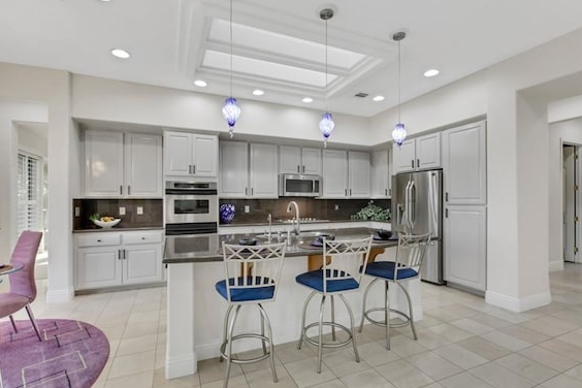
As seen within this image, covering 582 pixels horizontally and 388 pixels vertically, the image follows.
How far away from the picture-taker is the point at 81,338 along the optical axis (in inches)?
101

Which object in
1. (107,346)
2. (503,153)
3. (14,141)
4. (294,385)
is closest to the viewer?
(294,385)

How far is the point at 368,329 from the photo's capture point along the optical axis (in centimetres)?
280

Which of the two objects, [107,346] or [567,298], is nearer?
[107,346]

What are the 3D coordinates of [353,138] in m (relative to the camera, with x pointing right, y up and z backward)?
(1.14, 1.01, -5.36)

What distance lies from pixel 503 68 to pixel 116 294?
18.3ft

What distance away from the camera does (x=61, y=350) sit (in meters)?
2.35

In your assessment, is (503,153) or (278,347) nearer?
(278,347)

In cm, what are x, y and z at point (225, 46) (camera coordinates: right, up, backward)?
(-68, 151, -298)

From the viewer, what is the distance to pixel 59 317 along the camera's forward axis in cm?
305

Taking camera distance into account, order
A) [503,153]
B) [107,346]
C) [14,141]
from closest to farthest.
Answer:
[107,346] → [503,153] → [14,141]

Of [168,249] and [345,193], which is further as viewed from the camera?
[345,193]

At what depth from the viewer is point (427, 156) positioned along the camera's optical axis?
4411 millimetres

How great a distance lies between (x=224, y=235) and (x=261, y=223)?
1.88 meters

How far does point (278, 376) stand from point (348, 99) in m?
3.84

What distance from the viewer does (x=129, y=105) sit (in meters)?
3.84

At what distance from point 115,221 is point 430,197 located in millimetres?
4582

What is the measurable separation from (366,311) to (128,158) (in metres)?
3.87

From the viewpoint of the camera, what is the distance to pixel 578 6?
2.50m

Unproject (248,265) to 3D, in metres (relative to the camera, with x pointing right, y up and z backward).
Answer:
(-0.34, -0.57, -2.26)

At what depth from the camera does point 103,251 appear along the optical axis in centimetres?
384

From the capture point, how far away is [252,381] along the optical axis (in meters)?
1.99

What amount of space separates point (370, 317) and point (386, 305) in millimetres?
504
